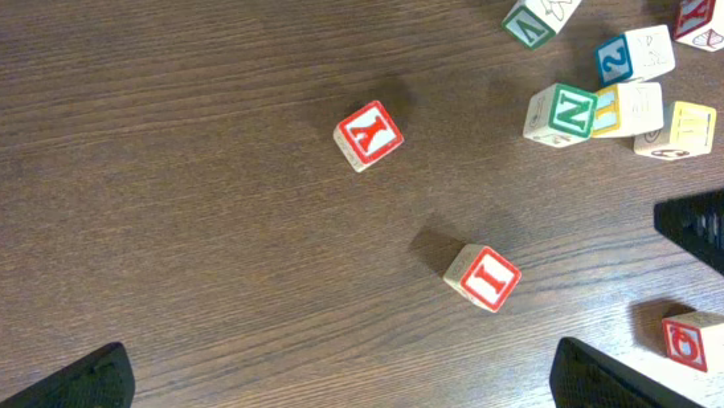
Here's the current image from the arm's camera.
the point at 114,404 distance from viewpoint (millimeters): 86
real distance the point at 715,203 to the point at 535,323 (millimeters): 145
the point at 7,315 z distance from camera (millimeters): 248
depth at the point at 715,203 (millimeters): 180
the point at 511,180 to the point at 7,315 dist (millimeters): 332
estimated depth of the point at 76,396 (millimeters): 73
